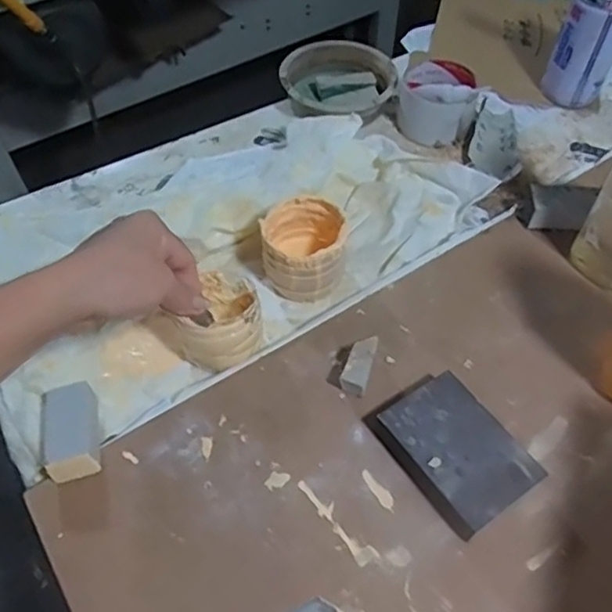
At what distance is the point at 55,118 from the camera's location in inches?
56.65

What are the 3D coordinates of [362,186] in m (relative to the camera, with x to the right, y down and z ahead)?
(0.056, -0.119, 0.616)

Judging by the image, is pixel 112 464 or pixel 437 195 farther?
pixel 437 195

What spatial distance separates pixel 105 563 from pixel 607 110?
0.698 metres

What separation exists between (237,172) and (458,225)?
0.724 ft

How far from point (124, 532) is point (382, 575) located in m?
0.174

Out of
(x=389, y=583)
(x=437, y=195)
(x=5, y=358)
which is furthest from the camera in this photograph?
(x=437, y=195)

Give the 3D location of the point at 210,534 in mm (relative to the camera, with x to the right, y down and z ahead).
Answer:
(-64, 154, 417)

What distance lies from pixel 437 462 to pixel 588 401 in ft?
0.475

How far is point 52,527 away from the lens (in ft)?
1.377

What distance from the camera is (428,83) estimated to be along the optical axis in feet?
2.211

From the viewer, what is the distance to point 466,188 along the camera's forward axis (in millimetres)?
608

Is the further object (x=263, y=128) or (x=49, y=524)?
(x=263, y=128)

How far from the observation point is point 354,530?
420 millimetres

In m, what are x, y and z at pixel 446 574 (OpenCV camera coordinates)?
(0.091, 0.174, 0.403)

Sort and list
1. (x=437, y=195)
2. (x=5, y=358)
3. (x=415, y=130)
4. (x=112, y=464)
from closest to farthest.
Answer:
1. (x=5, y=358)
2. (x=112, y=464)
3. (x=437, y=195)
4. (x=415, y=130)

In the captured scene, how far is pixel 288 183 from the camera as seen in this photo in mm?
568

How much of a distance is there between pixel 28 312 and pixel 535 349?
379 mm

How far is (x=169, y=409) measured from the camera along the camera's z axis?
1.560ft

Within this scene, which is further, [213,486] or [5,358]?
[213,486]

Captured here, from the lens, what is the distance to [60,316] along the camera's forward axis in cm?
36.7

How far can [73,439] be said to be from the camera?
1.459ft

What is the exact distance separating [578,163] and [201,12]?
107.4 cm
